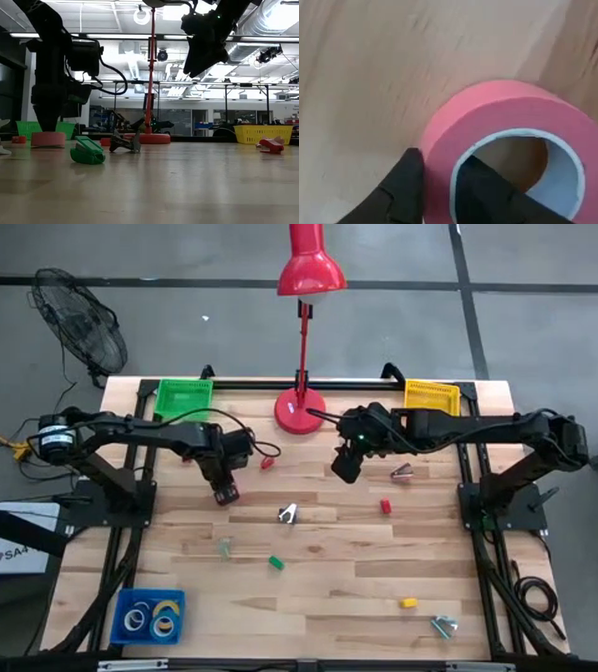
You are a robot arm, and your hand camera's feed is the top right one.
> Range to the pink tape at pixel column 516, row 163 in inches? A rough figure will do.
5 inches
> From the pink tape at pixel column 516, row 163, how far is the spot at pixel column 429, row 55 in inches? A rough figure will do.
2 inches
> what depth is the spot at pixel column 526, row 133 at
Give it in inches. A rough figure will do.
4 inches
